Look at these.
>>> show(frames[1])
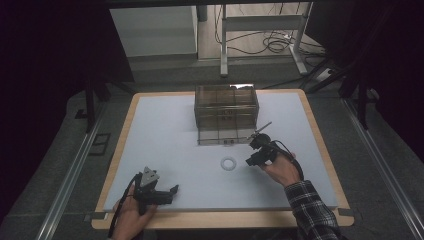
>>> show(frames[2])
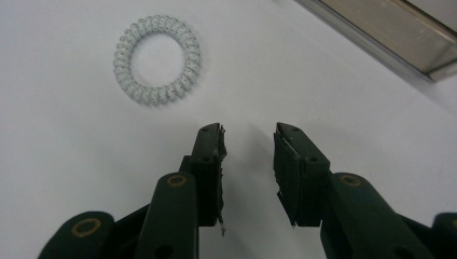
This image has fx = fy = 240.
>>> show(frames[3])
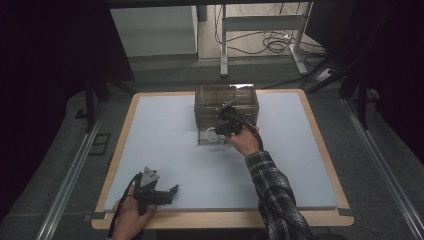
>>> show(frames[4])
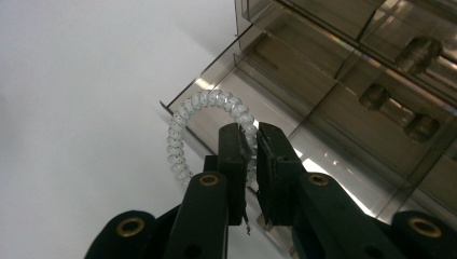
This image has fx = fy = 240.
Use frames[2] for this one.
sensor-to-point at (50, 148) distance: 14.2 centimeters
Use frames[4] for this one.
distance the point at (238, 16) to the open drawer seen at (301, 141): 10.1 centimeters
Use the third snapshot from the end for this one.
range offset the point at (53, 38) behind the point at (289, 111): 2.2 centimeters
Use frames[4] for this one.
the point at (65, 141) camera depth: 19.5 centimeters
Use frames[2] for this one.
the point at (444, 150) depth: 12.1 centimeters
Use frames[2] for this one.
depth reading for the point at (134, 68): 14.4 centimeters
